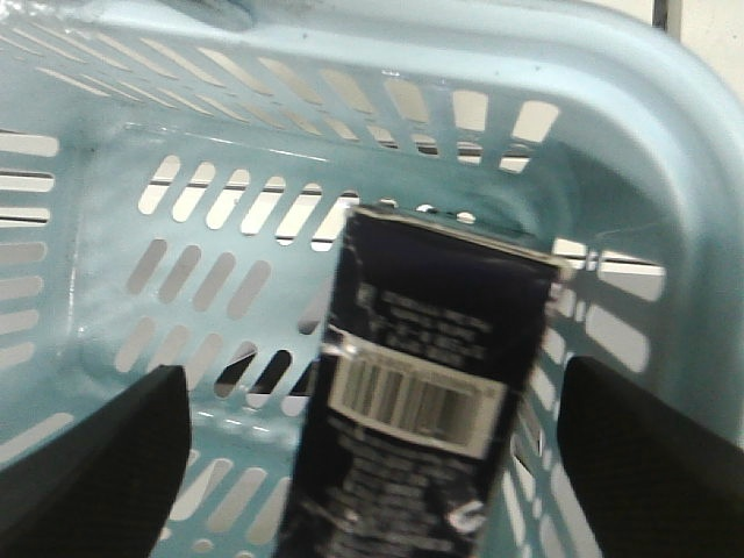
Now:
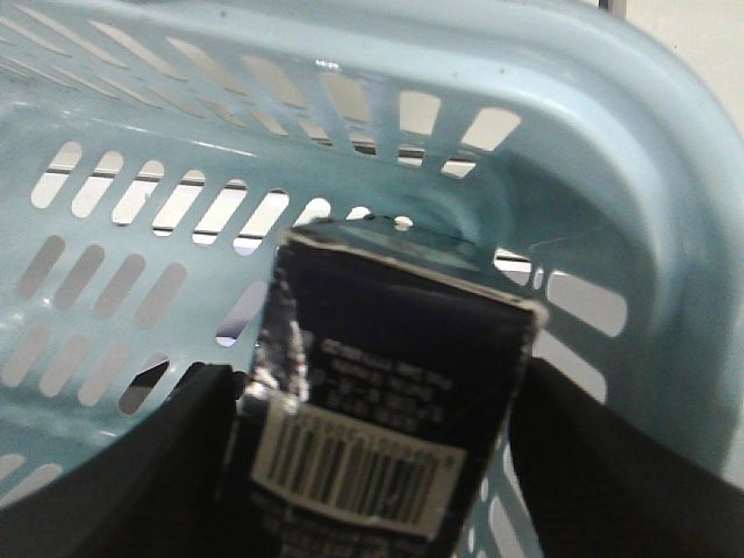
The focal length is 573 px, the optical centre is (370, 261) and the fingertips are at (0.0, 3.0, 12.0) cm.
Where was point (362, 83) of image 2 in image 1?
[420, 87]
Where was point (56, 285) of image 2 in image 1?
[160, 282]
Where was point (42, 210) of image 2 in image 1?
[147, 216]
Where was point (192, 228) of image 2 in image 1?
[274, 229]
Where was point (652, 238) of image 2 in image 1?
[678, 205]
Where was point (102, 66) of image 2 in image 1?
[203, 86]
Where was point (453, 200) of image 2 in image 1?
[513, 195]
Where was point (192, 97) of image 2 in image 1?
[276, 109]
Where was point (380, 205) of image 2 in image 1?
[444, 202]
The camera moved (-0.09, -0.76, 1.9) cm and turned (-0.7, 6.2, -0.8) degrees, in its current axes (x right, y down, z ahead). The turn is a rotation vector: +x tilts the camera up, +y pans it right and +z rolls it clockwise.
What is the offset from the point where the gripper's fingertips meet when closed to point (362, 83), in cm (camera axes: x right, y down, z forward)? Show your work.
Same point in image 1: (420, 87)
Lens distortion: small
With the camera's turn undone = (420, 87) rotated by (0.7, -6.2, 0.8) degrees = (360, 80)
Shift in y = 80 − 83 = -3 px, too small to triangulate
Estimated depth ≈ 11.1 cm
Right of the camera = (x − centre x) × depth / focal length = (362 − 370) × 11.1 / 573 = -0.2 cm
Down from the camera = (y − centre y) × depth / focal length = (83 − 261) × 11.1 / 573 = -3.4 cm
Offset = (right, down, depth) − fingertips = (-0.2, -3.4, 11.1) − (0.0, 3.0, 12.0) = (-0.2, -6.4, -0.9) cm
Is that point where the fingertips would close? no
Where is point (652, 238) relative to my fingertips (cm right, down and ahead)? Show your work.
Same point in image 1: (678, 205)
Lens distortion: small
With the camera's turn undone = (678, 205) rotated by (0.7, -6.2, 0.8) degrees = (603, 205)
Shift in x = 603 − 652 = -49 px
Pixels from centre = 603 − 370 = 233 px
Depth = (focal length × move right − pixels from centre × move ahead) / shift = (573 × (-0.09) − 233 × 1.9) / (-49) = (-51.57 − 442.7) / (-49) = -494.27 / (-49) = 10.1 cm
Right of the camera = (x − centre x) × depth / focal length = (652 − 370) × 10.1 / 573 = 5.0 cm
Down from the camera = (y − centre y) × depth / focal length = (238 − 261) × 10.1 / 573 = -0.4 cm
Offset = (right, down, depth) − fingertips = (5.0, -0.4, 10.1) − (0.0, 3.0, 12.0) = (5.0, -3.4, -1.9) cm
Is that point where the fingertips would close? no
